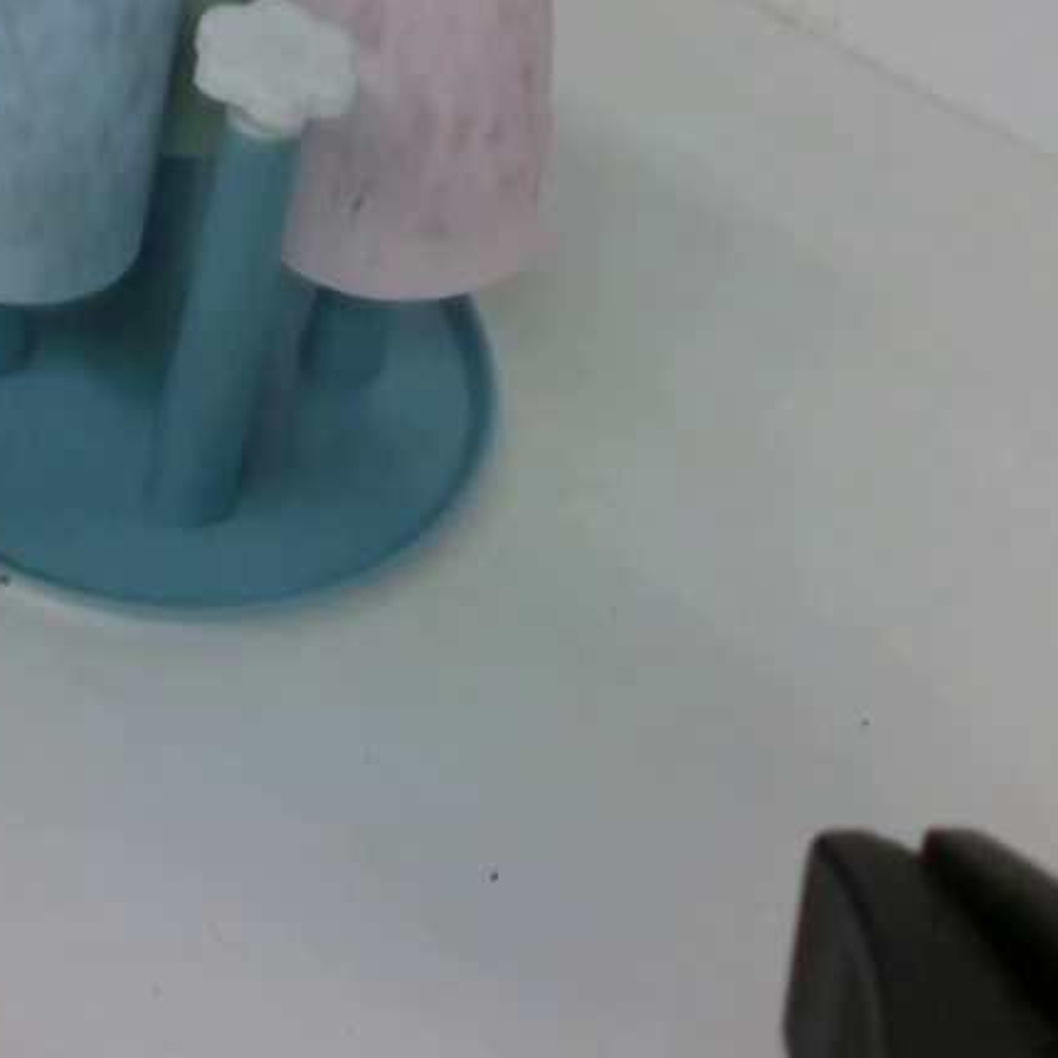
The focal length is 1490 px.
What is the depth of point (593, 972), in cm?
34.2
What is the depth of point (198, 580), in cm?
37.8
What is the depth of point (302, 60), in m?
0.285
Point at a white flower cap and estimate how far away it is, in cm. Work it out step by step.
Position in the image: (279, 65)
Edges: (198, 69), (356, 69)
Apparent span = 356 − 198 = 158 px
Actual span ≈ 3.0 cm
Depth = focal length × actual span ÷ apparent span = 1490 × 3.0 ÷ 158 = 28.3 cm
